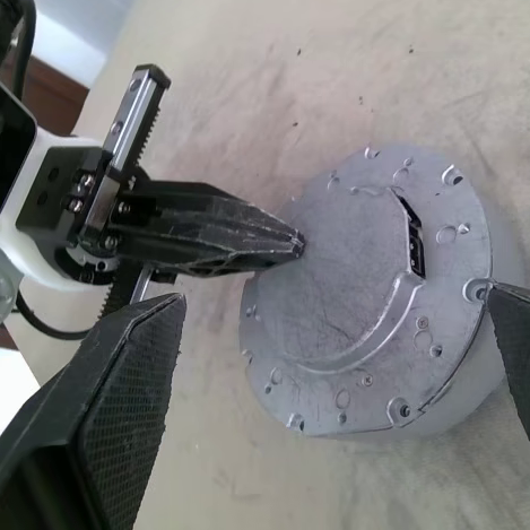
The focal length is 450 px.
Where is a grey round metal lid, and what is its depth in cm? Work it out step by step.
Pixel: (357, 331)
Edge pixels: (302, 431), (434, 155)
Apparent span = sqrt((434 - 302)^2 + (431 - 155)^2) = 306 px
Actual span ≈ 9.1 cm
Depth = focal length * actual span / apparent span = 450 * 9.1 / 306 = 13.4 cm
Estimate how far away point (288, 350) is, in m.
0.141
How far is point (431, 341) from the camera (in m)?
0.110
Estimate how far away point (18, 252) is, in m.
0.163
